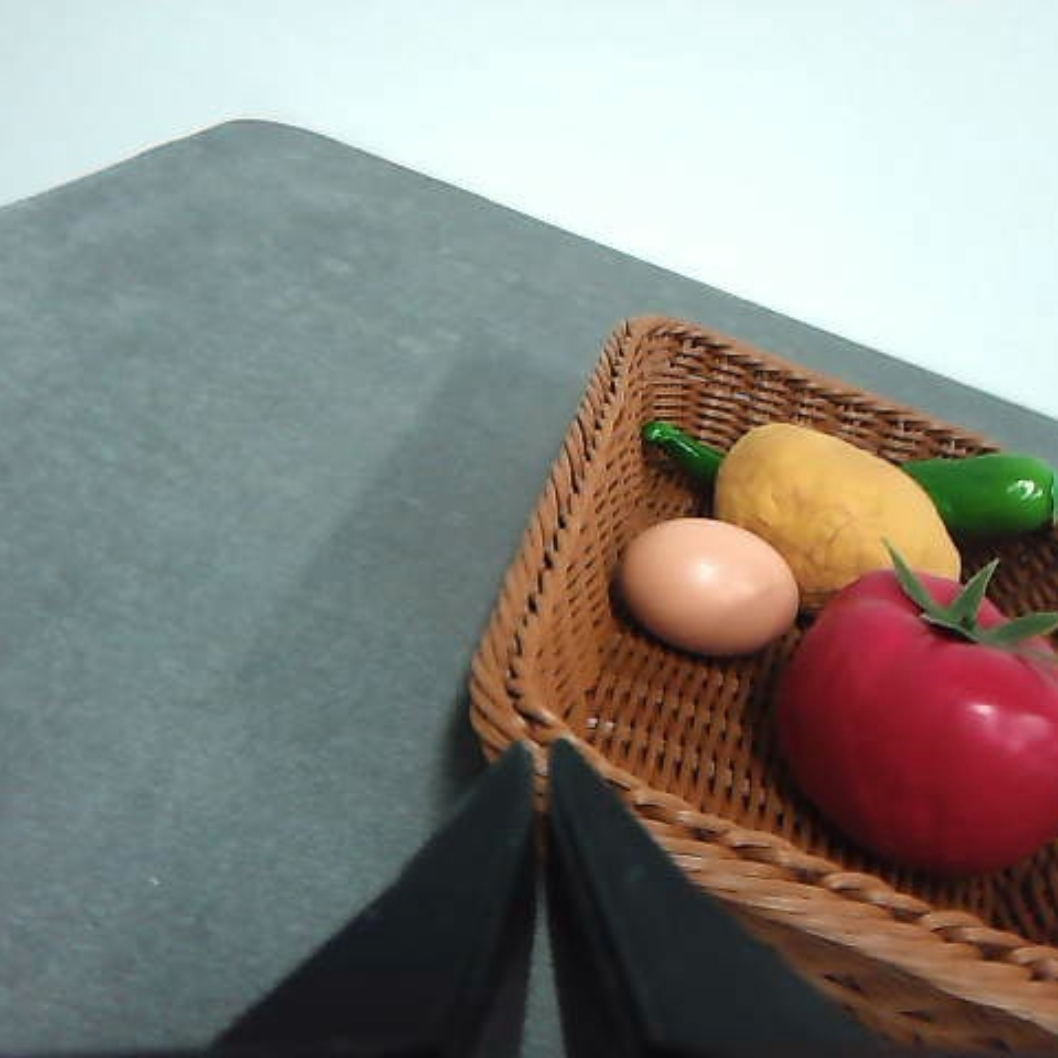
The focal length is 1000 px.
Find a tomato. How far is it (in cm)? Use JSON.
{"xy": [933, 726], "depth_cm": 24.7}
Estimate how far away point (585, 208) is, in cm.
68.8
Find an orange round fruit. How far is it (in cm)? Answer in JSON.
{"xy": [834, 510], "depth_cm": 34.3}
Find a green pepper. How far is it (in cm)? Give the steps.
Location: (988, 492)
Edge pixels: (1006, 455), (1006, 536)
Apparent size = 536 - 455 = 81 px
True size ≈ 3.2 cm
Depth = focal length * true size / apparent size = 1000 * 3.2 / 81 = 39.5 cm
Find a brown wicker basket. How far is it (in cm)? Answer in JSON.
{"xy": [580, 519], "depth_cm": 28.6}
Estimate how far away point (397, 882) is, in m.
0.089
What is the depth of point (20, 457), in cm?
32.1
